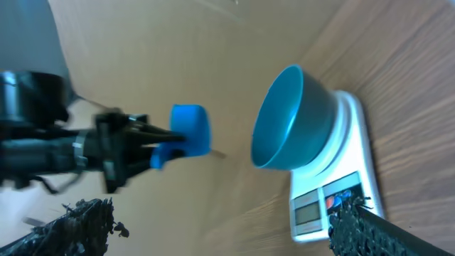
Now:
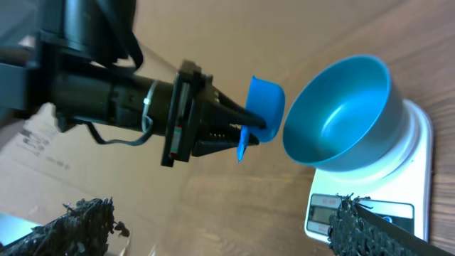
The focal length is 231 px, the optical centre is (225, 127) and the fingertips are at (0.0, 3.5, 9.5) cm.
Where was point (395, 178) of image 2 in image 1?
[342, 157]
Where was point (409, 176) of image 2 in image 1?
[351, 150]
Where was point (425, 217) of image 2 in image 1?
[371, 178]
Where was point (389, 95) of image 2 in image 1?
[303, 86]
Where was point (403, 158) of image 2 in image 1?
[341, 137]
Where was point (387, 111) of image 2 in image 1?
[307, 99]
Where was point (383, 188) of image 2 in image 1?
[336, 169]
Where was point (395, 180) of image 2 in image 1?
[342, 159]
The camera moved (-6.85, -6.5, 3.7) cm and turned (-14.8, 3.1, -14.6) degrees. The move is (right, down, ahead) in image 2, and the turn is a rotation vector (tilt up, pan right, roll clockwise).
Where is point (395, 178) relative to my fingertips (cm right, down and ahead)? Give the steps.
Match in image 1: (342, 157)
Lens distortion: small
With the camera's turn undone = (342, 157) rotated by (14.8, -3.1, 14.6) degrees = (322, 124)
Disparity in x = 322 - 395 = -73 px
Pixels from centre = 322 - 225 = 97 px
Depth = (focal length * move right - pixels from centre * move ahead) / disparity = (231 * (-6.85) - 97 * 3.7) / (-73) = (-1582.35 - 358.9) / (-73) = -1941.25 / (-73) = 26.6 cm
Right of the camera: about 19.8 cm
Down from the camera: about 6.0 cm
Offset = (right, down, depth) - fingertips = (19.8, 6.0, 26.6) - (0.0, 3.5, 9.5) = (19.8, 2.5, 17.1) cm
Would the fingertips close on that exact spot? no
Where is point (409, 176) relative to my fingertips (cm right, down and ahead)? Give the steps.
Match in image 1: (351, 150)
Lens distortion: small
With the camera's turn undone = (351, 150) rotated by (14.8, -3.1, 14.6) degrees = (332, 119)
Disparity in x = 332 - 409 = -77 px
Pixels from centre = 332 - 225 = 107 px
Depth = (focal length * move right - pixels from centre * move ahead) / disparity = (231 * (-6.85) - 107 * 3.7) / (-77) = (-1582.35 - 395.9) / (-77) = -1978.25 / (-77) = 25.7 cm
Right of the camera: about 20.8 cm
Down from the camera: about 5.6 cm
Offset = (right, down, depth) - fingertips = (20.8, 5.6, 25.7) - (0.0, 3.5, 9.5) = (20.8, 2.1, 16.2) cm
Would the fingertips close on that exact spot? no
